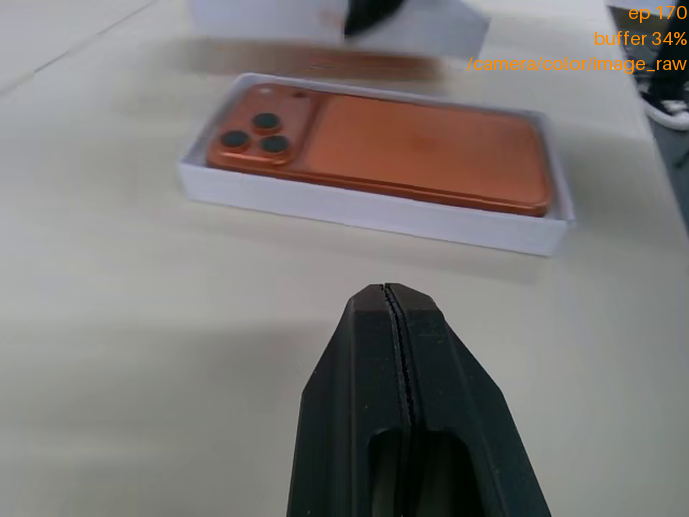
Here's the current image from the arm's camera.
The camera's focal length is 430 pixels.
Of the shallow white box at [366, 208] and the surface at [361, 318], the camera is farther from the shallow white box at [366, 208].
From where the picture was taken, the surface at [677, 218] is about 224mm away.
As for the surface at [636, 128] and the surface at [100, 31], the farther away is the surface at [100, 31].
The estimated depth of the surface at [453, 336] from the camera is 75mm.
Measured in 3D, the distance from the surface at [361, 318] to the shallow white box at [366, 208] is 121mm.
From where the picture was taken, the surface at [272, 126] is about 208mm away.
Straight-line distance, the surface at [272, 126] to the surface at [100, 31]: 256mm.
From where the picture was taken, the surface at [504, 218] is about 183mm away.
